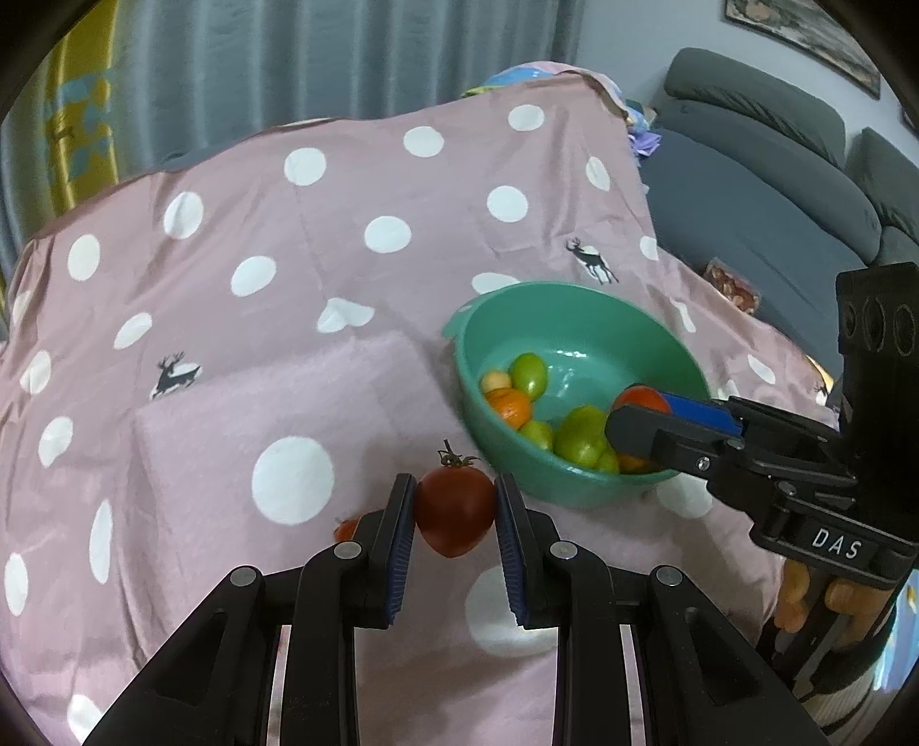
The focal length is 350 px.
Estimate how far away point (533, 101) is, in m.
0.47
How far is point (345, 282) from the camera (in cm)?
40.9
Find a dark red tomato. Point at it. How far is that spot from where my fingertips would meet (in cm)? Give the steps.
Where the fingertips would meet: at (456, 484), depth ≈ 13.1 cm
Dark red tomato: at (454, 498), depth ≈ 10.6 cm
Ahead = object depth − fingertip depth = 10.6 − 13.1 = -2.5 cm
Right of the fingertips ≈ 0.0 cm
Down from the fingertips ≈ -0.2 cm
Distance = √(ahead² + right² + down²) = √((-2.5)² + 0.0² + (-0.2)²) = 2.5 cm
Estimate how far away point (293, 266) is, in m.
0.41
